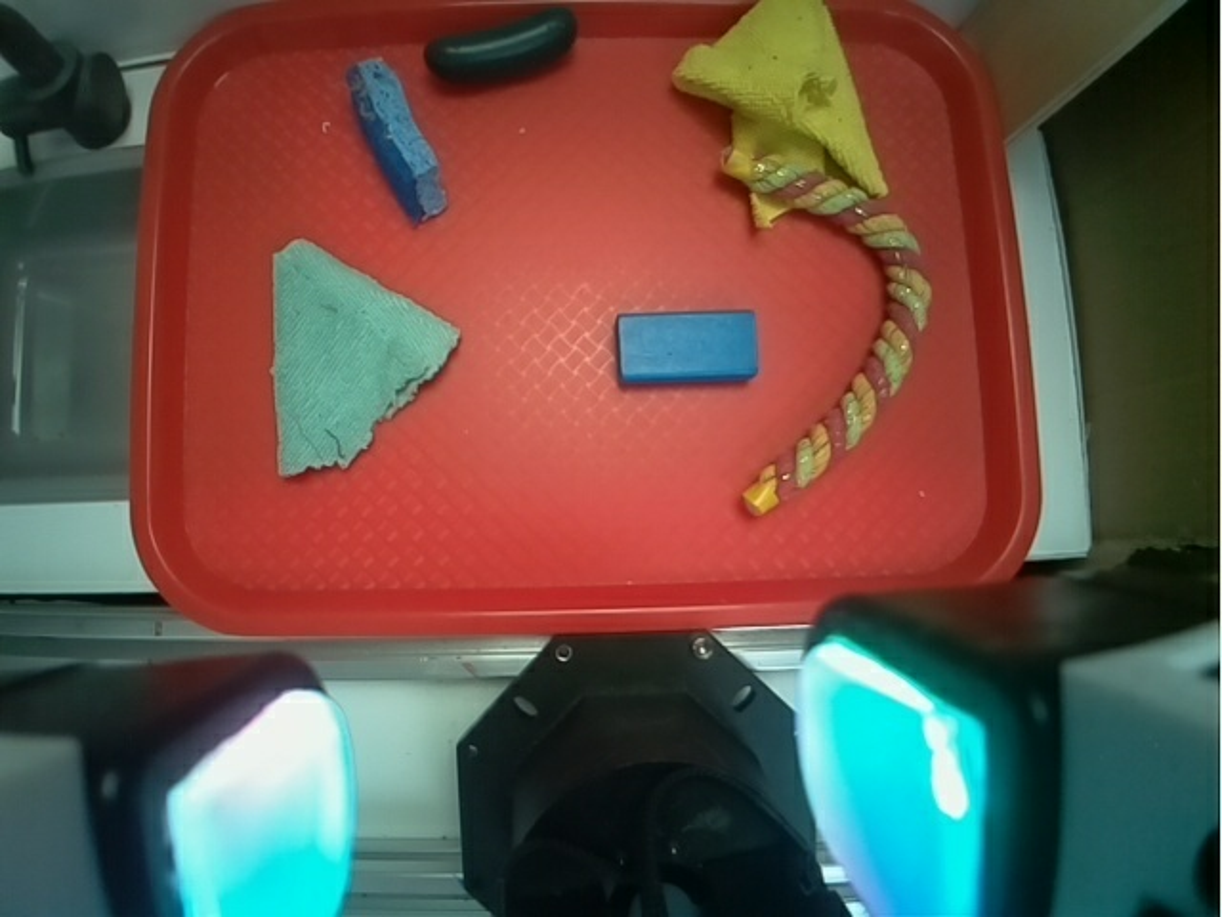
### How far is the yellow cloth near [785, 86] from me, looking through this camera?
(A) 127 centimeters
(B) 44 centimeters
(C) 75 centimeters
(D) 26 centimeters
(D) 26 centimeters

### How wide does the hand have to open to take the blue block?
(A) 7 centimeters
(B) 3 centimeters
(B) 3 centimeters

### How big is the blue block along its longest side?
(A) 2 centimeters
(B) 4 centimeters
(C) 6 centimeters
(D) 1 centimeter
(C) 6 centimeters

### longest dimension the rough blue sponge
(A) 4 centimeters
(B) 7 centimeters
(B) 7 centimeters

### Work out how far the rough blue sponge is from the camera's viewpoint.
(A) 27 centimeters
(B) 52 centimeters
(A) 27 centimeters

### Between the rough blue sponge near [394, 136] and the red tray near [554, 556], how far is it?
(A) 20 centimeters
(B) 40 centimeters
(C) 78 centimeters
(A) 20 centimeters

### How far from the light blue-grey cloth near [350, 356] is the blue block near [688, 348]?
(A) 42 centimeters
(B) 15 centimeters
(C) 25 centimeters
(B) 15 centimeters

